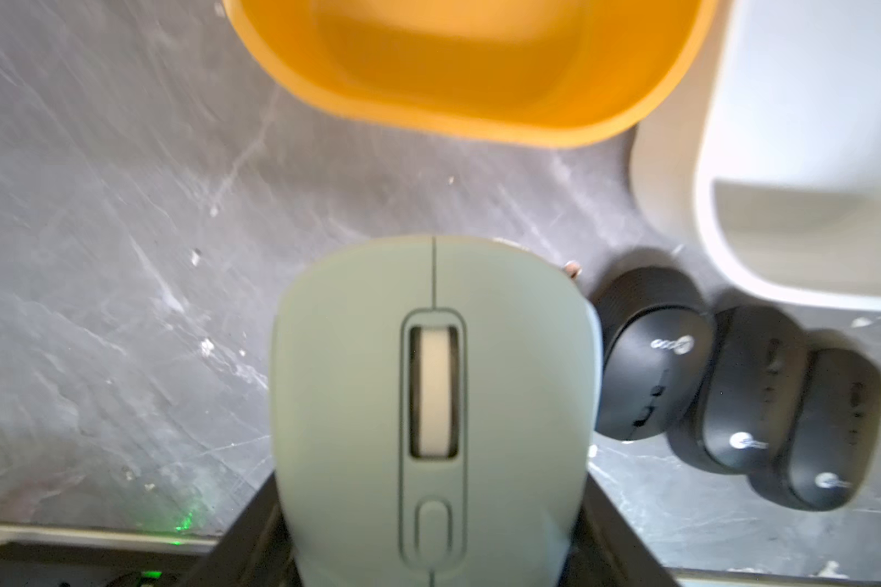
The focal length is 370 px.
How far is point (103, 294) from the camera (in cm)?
19.8
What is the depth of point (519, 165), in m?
0.194
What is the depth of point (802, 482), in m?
0.207
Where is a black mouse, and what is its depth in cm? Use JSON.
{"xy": [657, 322], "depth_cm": 18.3}
